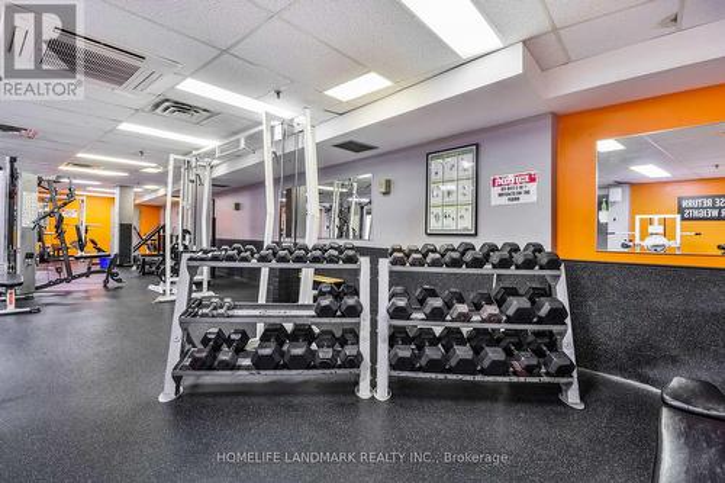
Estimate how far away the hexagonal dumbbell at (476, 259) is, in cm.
245.7
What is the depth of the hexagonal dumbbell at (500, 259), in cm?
242.8
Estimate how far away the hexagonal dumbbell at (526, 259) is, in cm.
239.7
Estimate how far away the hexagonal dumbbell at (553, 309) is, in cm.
232.0
